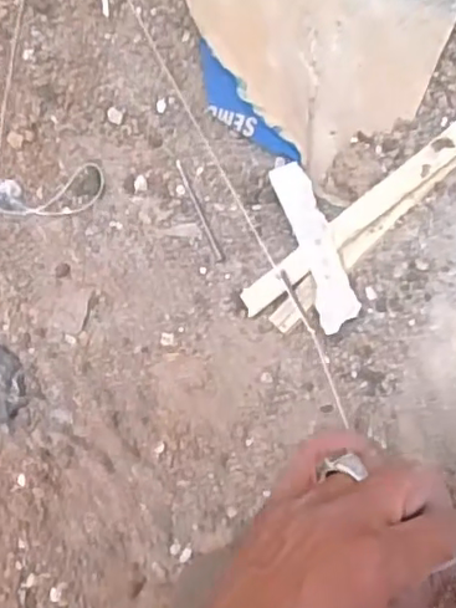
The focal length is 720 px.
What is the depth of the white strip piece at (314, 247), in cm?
46.5
